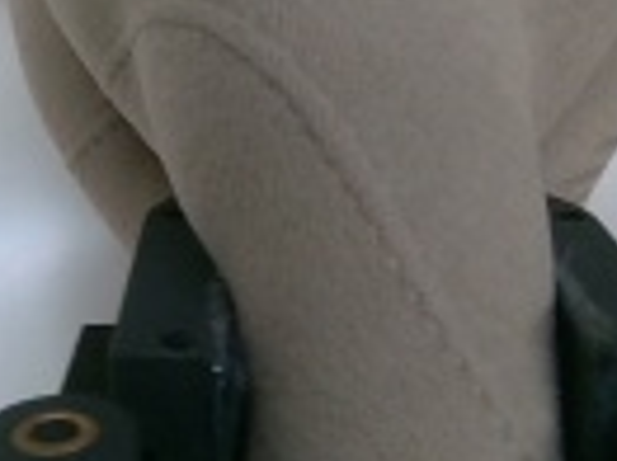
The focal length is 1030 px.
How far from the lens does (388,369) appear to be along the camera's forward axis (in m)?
0.082

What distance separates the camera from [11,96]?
0.173 meters

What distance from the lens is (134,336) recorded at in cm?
7.9

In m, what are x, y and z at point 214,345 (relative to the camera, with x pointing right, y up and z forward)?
(-0.007, -0.009, 0.079)

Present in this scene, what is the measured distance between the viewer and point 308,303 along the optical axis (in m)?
0.084

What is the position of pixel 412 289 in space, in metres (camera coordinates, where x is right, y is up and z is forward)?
(0.008, -0.005, 0.083)

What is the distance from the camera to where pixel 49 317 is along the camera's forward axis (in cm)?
16.1

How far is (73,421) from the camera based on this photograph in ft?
0.239

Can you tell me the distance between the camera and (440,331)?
83mm

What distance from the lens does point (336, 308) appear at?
0.274 ft

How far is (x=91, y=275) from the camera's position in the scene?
16.4 centimetres

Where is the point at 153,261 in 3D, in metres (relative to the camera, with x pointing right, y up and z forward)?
(-0.014, -0.003, 0.090)
